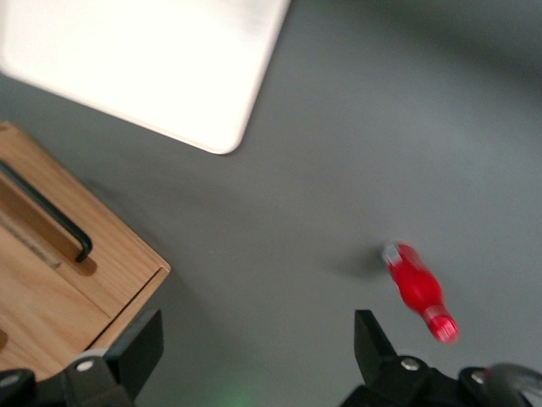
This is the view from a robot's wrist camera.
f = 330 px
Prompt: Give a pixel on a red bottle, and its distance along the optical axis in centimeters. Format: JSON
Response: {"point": [417, 289], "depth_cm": 40.5}

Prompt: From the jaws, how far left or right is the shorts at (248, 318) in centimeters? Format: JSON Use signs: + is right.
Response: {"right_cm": null}

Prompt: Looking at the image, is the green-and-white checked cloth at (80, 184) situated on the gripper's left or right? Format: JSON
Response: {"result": null}

